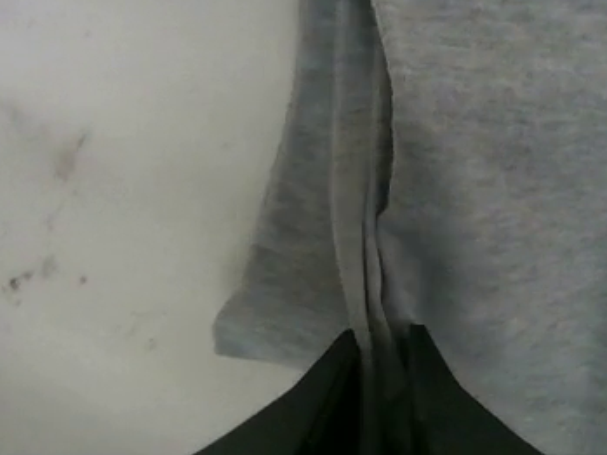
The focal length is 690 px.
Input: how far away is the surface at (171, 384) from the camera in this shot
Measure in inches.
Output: 9.3 in
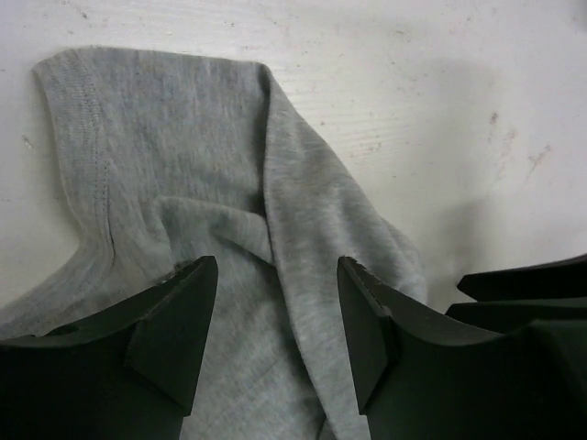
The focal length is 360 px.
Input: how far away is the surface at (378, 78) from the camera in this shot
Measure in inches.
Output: 8.3 in
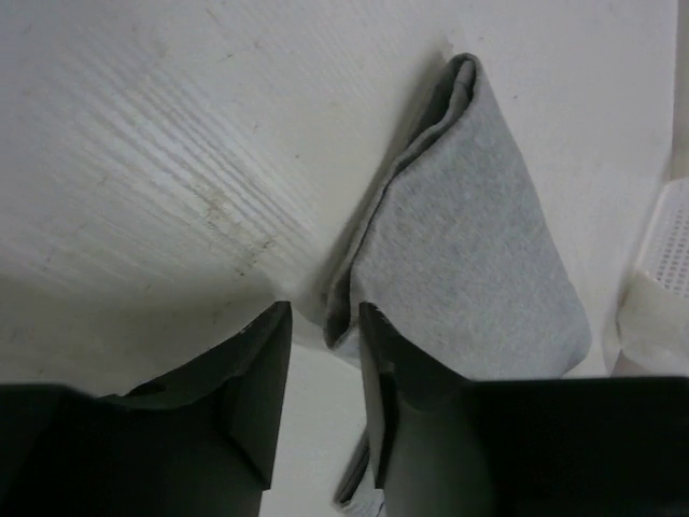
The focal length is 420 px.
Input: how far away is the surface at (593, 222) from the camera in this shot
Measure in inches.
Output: 17.4 in
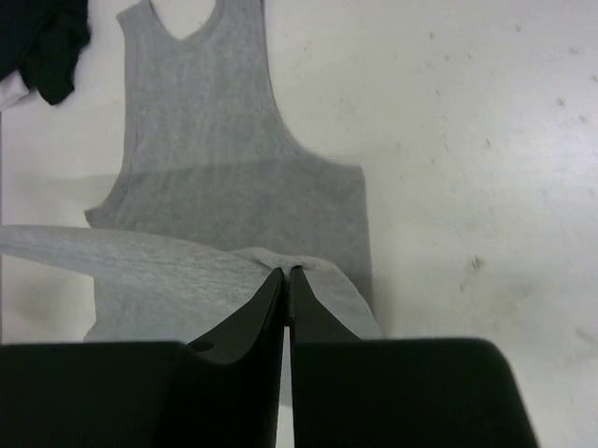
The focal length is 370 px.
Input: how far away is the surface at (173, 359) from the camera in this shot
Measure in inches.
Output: 1.3 in
